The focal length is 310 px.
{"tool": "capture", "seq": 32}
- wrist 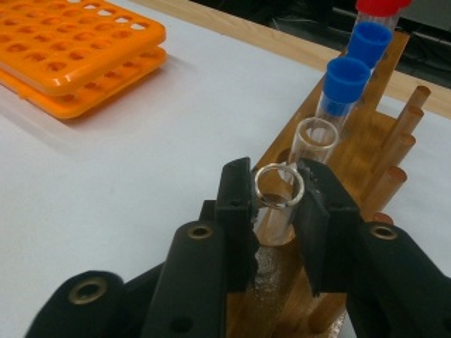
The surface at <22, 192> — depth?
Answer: 221 millimeters
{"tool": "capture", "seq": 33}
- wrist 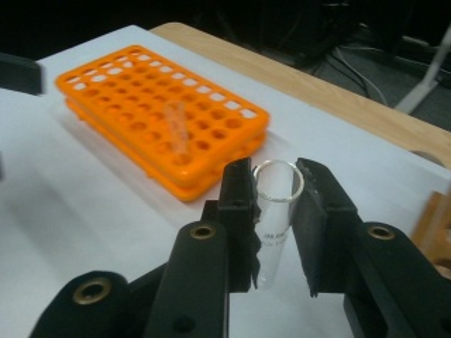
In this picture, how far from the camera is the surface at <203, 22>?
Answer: 1541 millimeters
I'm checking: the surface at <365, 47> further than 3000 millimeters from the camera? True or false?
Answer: false
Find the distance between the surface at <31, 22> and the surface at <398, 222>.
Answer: 1095 millimeters
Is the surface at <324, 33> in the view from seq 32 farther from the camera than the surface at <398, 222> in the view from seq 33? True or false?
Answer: true
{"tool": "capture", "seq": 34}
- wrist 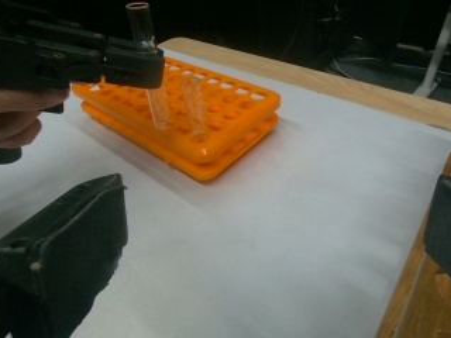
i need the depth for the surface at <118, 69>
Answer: 215 millimeters
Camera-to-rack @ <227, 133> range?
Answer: 282 millimeters
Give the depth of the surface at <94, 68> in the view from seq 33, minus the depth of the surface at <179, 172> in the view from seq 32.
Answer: 154 millimeters
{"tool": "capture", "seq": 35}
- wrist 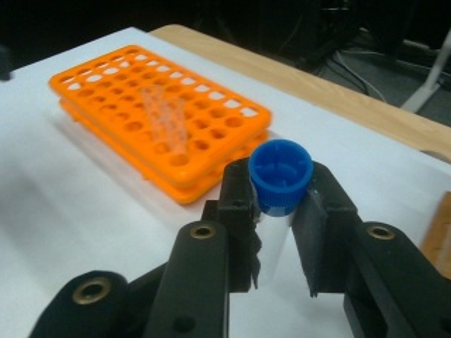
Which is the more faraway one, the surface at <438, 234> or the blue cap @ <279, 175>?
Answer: the surface at <438, 234>
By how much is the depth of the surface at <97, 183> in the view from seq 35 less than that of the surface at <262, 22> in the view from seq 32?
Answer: 1421 millimeters
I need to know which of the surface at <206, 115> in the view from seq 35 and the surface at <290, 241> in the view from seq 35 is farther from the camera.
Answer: the surface at <206, 115> in the view from seq 35
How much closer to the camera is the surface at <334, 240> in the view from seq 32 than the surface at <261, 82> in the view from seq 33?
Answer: 406 millimeters
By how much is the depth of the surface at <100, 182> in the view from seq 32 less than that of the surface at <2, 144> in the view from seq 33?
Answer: 143 millimeters
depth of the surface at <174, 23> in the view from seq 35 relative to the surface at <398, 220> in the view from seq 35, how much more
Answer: 1209 millimeters
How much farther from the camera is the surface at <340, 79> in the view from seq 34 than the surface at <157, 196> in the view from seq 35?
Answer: 178 millimeters
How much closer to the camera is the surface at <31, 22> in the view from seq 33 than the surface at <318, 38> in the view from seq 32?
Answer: 779 millimeters
